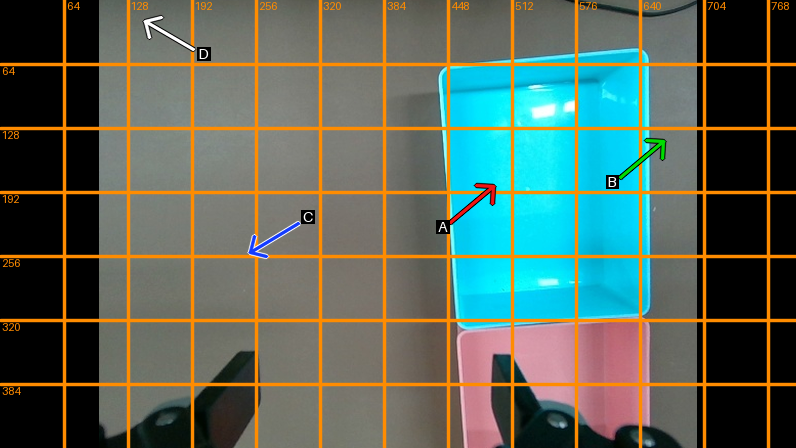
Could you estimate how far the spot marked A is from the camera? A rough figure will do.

The camera sees the spot marked A at a depth of 57 cm.

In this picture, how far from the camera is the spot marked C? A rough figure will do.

The distance from the camera to the spot marked C comes out to 60 cm.

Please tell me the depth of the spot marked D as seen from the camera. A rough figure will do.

The spot marked D has a depth from the camera of 56 cm.

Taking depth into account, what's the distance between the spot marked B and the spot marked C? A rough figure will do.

The spot marked B and the spot marked C sit about 62 cm from each other.

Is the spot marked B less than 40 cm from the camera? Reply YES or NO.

NO.

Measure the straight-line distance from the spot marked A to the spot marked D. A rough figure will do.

Going straight from the spot marked A to the spot marked D covers 55 cm.

